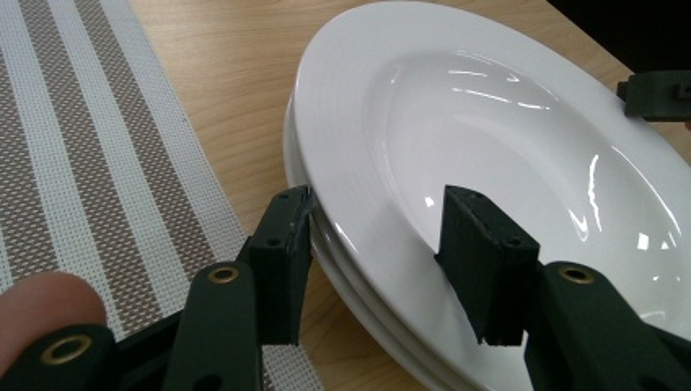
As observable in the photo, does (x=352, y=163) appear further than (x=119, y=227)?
No

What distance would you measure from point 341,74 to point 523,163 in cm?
12.2

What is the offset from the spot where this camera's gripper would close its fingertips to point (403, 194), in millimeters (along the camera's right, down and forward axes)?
(14, -7, 35)

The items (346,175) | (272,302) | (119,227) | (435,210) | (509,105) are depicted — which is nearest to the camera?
(272,302)

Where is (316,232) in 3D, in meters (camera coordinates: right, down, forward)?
(-0.007, 0.010, 0.096)

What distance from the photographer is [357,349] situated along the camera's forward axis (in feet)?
0.43

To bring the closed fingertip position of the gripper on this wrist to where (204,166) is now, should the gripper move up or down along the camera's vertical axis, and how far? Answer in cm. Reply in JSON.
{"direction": "up", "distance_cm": 1.9}

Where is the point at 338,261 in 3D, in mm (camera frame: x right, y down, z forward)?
(-1, 17, 90)

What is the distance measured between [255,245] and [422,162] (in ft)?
0.37

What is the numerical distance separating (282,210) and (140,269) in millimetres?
70

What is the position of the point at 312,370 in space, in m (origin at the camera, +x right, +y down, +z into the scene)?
(-0.011, 0.061, 0.121)

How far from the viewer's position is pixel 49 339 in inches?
2.13

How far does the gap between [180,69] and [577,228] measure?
22.0 cm

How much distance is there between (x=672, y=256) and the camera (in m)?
0.16

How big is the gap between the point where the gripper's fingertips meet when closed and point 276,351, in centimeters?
5.9

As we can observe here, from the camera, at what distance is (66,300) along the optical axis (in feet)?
0.20

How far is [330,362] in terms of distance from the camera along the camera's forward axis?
0.408 ft

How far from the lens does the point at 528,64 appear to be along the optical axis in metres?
0.20

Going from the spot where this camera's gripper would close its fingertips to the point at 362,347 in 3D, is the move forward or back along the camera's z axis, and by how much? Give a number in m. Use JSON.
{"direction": "forward", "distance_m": 0.019}

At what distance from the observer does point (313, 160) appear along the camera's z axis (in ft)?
0.33

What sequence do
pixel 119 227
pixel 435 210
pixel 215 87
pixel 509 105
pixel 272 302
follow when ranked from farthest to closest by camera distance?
1. pixel 509 105
2. pixel 215 87
3. pixel 435 210
4. pixel 119 227
5. pixel 272 302

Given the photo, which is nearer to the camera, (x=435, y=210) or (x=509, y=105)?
(x=435, y=210)

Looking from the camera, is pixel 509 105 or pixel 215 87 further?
pixel 509 105

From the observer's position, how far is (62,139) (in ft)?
0.45

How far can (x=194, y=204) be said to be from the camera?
5.53 inches

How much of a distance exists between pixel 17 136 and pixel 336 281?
13.6 centimetres

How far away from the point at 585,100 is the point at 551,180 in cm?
5.4
